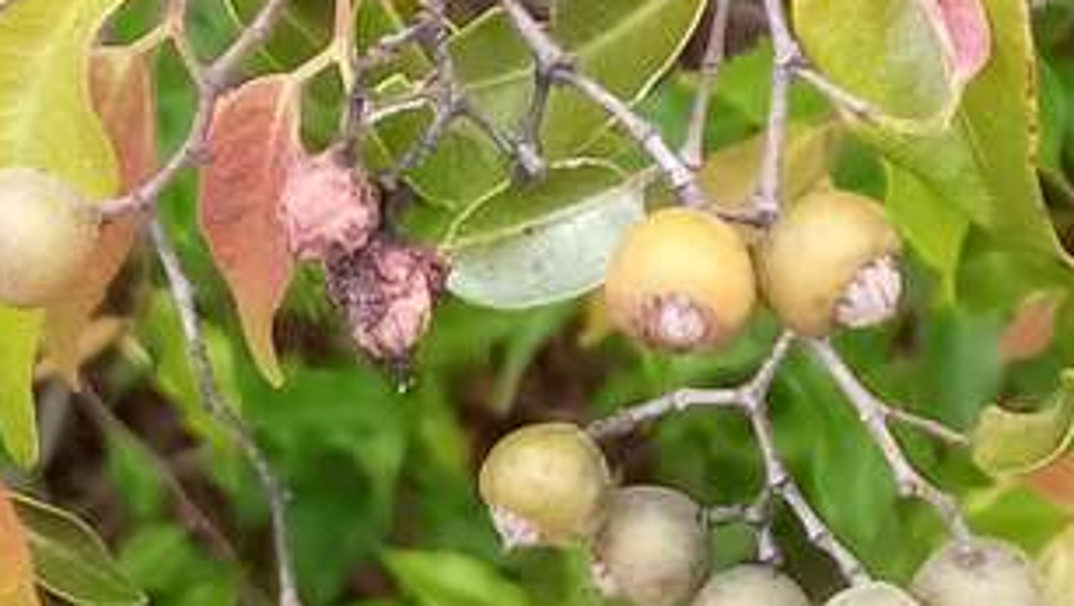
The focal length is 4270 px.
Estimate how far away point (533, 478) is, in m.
0.355
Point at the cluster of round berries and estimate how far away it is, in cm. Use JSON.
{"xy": [760, 597], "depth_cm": 36.2}
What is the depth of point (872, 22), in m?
0.338
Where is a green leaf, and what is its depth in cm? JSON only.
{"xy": [8, 89], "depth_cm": 35.7}
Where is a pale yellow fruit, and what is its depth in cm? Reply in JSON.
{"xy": [680, 281], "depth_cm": 32.5}
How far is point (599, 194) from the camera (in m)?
0.353
